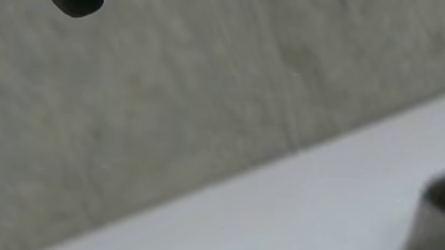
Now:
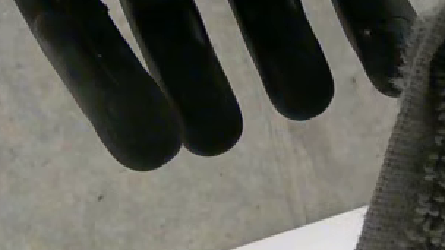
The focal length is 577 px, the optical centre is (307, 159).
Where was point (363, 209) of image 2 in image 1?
[358, 132]
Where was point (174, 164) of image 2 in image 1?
[168, 96]
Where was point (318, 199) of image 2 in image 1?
[313, 124]
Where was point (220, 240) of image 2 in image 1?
[219, 170]
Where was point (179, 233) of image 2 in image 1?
[178, 165]
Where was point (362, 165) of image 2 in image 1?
[355, 89]
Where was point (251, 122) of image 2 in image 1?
[242, 49]
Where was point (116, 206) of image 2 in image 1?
[113, 141]
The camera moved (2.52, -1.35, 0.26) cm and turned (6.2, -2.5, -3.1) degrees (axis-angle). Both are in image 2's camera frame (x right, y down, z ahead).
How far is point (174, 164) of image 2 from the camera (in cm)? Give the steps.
Match in image 1: (168, 96)
Lens distortion: small
With the camera's turn undone = (168, 96) rotated by (-6.2, 2.5, 3.1) degrees = (197, 152)
Shift in x = 197 - 174 = 23 px
Pixels from centre = 197 - 307 = -110 px
Depth = (focal length * move right - pixels from centre * move ahead) / shift = (577 * 2.52 - (-110) * 0.26) / 23 = (1454.04 - (-28.6)) / 23 = 1482.64 / 23 = 64.5 cm
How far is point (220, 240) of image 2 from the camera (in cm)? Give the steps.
Match in image 1: (219, 170)
Lens distortion: small
With the camera's turn undone = (219, 170) rotated by (-6.2, 2.5, 3.1) degrees = (242, 228)
Shift in x = 242 - 220 = 22 px
Pixels from centre = 242 - 307 = -65 px
Depth = (focal length * move right - pixels from centre * move ahead) / shift = (577 * 2.52 - (-65) * 0.26) / 22 = (1454.04 - (-16.9)) / 22 = 1470.94 / 22 = 66.9 cm
